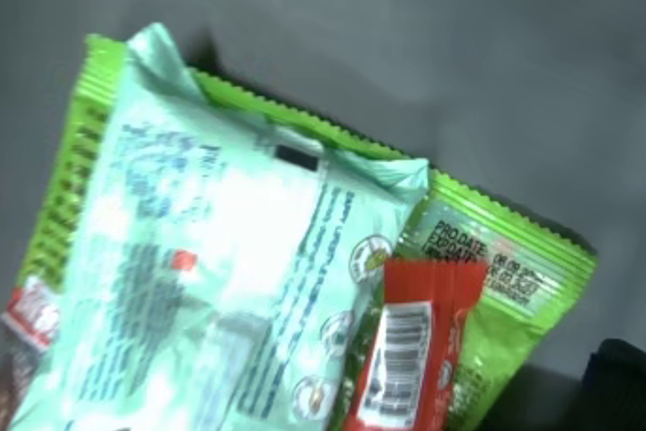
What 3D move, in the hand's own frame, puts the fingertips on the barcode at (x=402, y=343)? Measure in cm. It's 3 centimeters right, 4 centimeters down and 4 centimeters forward in the gripper's frame.
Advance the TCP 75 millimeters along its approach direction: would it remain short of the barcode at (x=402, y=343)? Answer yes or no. No.
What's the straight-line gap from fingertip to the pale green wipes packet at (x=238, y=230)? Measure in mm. That's about 51 millimeters.
